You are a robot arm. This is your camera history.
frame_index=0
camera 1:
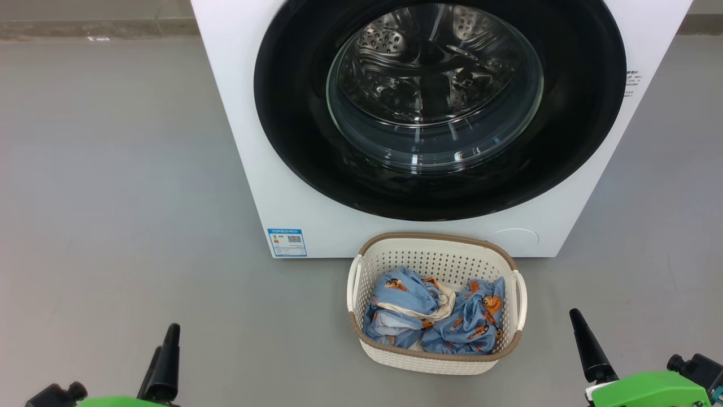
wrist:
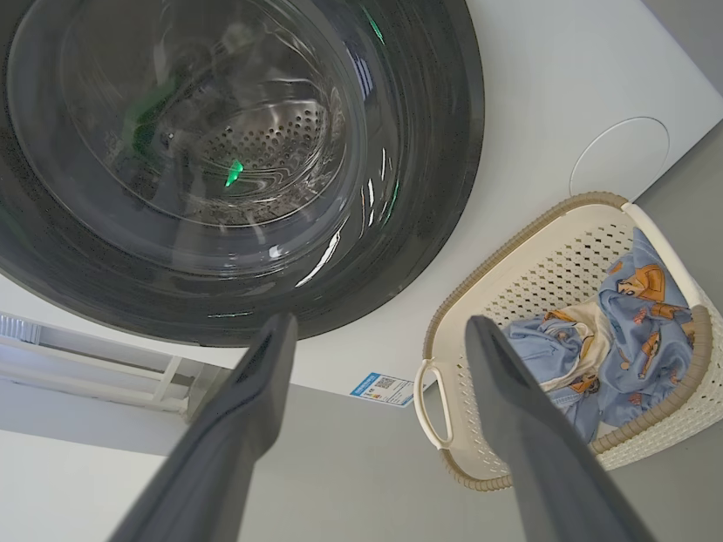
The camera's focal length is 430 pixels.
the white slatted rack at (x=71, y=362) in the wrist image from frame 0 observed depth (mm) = 1925
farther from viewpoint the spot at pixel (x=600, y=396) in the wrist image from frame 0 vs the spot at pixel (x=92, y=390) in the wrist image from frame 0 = spot at pixel (x=92, y=390) in the wrist image from frame 0
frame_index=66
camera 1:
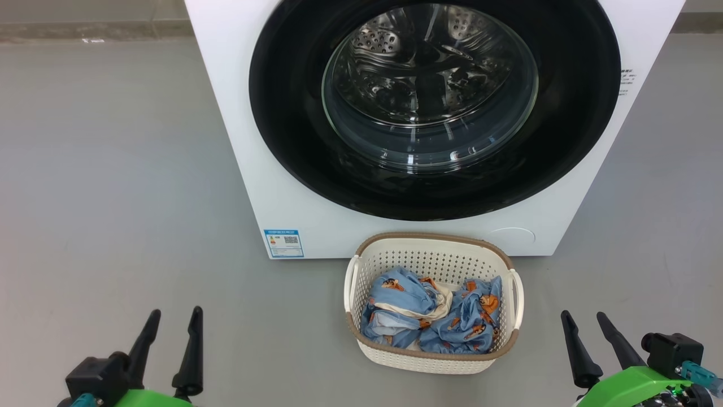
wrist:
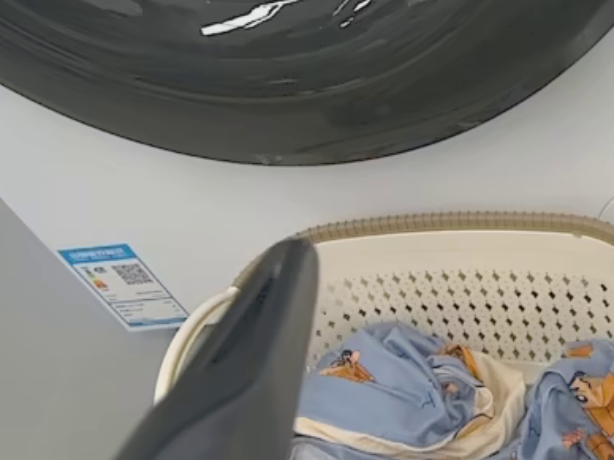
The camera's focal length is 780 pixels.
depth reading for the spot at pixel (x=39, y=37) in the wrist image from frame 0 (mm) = 329
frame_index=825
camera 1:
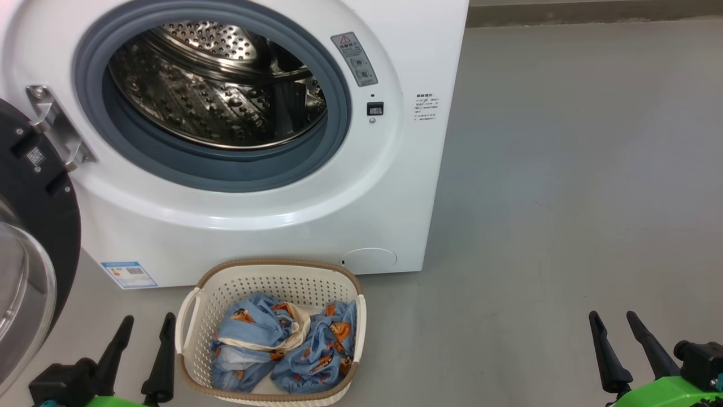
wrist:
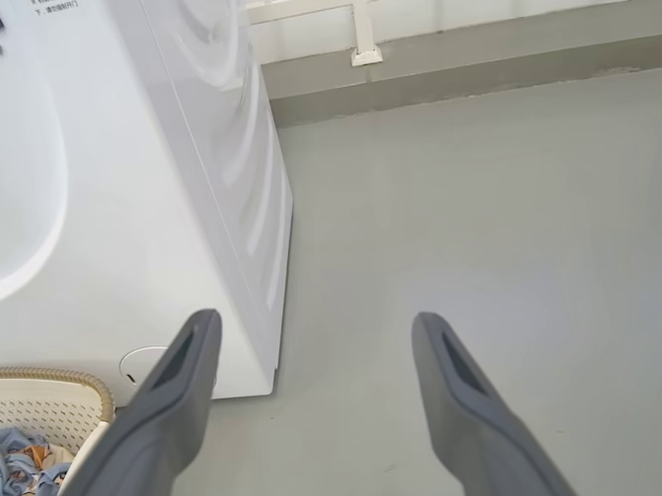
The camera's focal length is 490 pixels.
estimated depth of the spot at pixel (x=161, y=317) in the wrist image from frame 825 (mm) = 500
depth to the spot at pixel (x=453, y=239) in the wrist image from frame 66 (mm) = 531
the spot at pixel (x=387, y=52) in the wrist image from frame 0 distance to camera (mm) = 323
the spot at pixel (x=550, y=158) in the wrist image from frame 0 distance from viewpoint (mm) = 443
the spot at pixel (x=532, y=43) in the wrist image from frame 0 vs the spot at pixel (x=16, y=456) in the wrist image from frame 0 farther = spot at pixel (x=16, y=456) in the wrist image from frame 0
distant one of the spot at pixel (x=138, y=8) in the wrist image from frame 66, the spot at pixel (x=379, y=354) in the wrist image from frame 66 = spot at pixel (x=379, y=354) in the wrist image from frame 66
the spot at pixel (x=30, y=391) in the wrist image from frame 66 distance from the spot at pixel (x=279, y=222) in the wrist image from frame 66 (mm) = 321
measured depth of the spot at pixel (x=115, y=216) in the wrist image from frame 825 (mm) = 419
